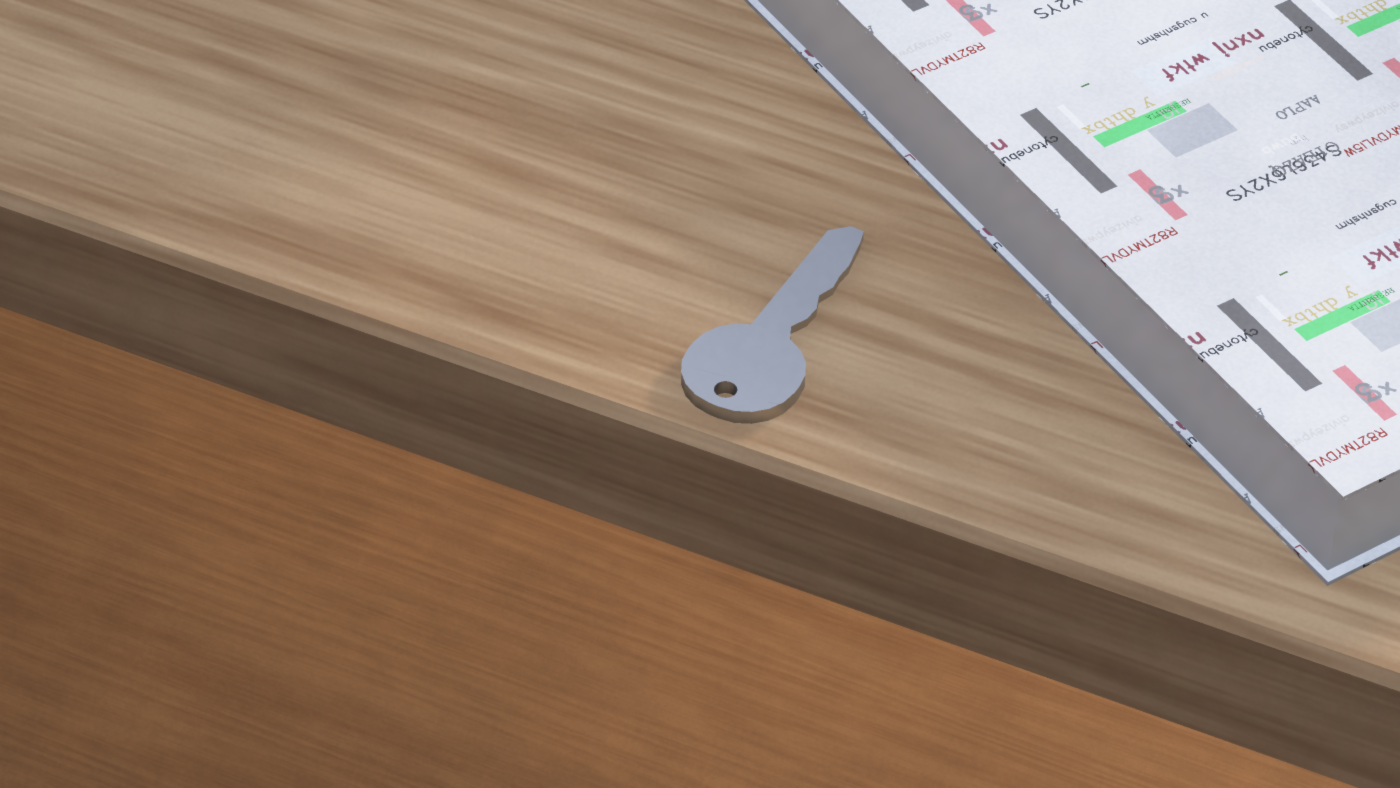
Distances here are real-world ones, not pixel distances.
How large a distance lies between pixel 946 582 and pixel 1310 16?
0.132m

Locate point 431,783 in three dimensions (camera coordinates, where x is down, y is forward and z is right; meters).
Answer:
(0.147, 1.704, -0.101)

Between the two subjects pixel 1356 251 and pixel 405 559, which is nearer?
pixel 1356 251

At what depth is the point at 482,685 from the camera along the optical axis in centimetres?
173.9

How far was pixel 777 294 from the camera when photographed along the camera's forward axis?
0.785 meters

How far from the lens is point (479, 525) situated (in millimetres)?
1799

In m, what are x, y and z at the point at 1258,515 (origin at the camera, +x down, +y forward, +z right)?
(0.020, 0.753, 0.093)

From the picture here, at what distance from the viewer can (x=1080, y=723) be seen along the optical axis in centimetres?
173.2

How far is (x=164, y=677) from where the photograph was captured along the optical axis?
1.738 meters

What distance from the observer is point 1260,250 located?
76.8cm

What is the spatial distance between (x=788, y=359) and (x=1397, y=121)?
0.383 ft

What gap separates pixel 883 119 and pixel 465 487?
1007 mm

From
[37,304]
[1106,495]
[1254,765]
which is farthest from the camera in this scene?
[1254,765]

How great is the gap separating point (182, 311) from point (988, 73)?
14.9 centimetres

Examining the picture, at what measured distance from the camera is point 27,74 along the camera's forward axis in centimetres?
82.5

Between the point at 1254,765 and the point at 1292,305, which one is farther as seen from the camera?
the point at 1254,765

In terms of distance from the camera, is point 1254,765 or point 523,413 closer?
point 523,413

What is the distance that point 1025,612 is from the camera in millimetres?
756

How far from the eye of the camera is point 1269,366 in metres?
0.748

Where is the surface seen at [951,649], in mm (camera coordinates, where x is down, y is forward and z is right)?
(99, 1758, 98)

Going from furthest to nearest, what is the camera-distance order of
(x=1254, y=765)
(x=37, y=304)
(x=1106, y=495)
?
(x=1254, y=765) → (x=37, y=304) → (x=1106, y=495)

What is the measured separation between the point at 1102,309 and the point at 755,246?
64 mm

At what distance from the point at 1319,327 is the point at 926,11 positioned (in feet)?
0.333
